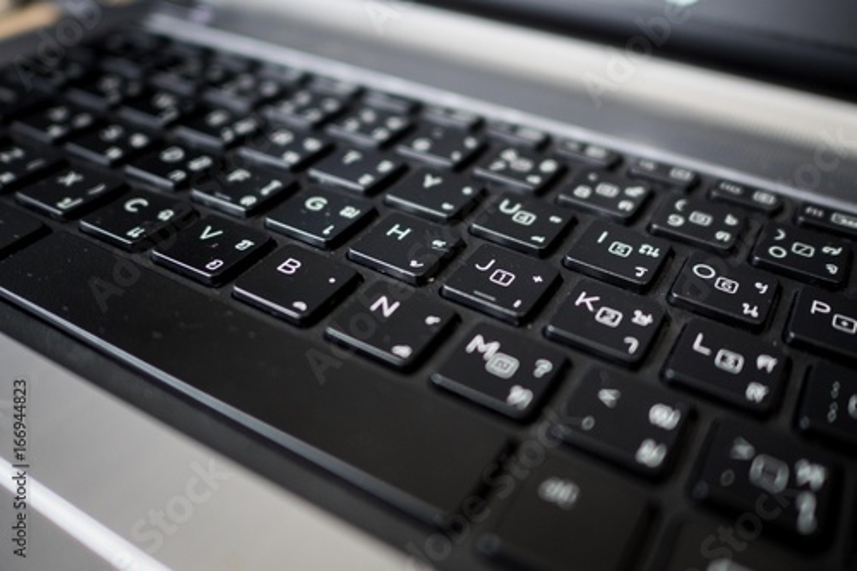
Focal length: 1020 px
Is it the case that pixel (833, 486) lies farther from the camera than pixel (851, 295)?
No

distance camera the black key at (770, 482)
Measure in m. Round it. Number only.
0.10

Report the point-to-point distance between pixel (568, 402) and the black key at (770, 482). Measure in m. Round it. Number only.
0.02

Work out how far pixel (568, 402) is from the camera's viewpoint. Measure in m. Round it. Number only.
0.10

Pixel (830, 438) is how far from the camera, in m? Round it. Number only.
0.10

